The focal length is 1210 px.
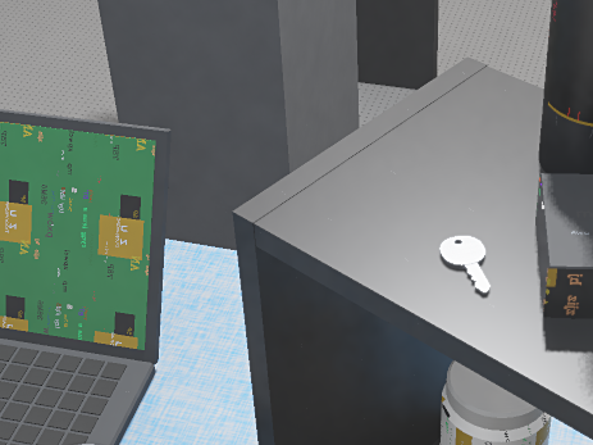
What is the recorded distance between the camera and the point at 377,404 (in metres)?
0.79

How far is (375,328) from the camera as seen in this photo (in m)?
0.75

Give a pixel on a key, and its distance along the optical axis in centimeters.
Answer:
(466,259), 57.5 centimeters

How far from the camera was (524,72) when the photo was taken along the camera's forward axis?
2855mm

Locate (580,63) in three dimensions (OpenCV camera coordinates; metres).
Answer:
(0.136, -0.076, 0.575)

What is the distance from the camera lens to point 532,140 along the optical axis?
25.77 inches

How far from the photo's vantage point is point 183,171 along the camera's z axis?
1.98 meters

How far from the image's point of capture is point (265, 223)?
0.61 m

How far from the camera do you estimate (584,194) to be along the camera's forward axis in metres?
0.56

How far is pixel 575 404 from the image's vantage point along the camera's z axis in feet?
1.65

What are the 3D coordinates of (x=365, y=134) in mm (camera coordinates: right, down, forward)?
(38, -49, 667)
